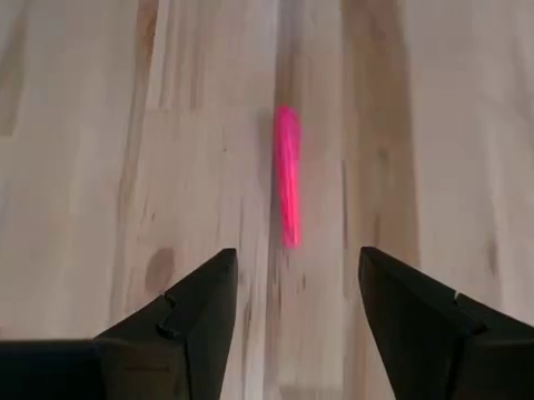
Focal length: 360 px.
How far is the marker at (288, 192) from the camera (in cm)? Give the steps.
Real size ≈ 9.0 cm
Opposite edges: (288, 107), (288, 248)
Size in pixels = 248 - 107 = 141 px
Distance = focal length × real size / size in pixels = 360 × 9.0 / 141 = 23.0 cm
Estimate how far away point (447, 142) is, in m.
0.221
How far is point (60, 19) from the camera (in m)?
0.266
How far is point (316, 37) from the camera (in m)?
0.245
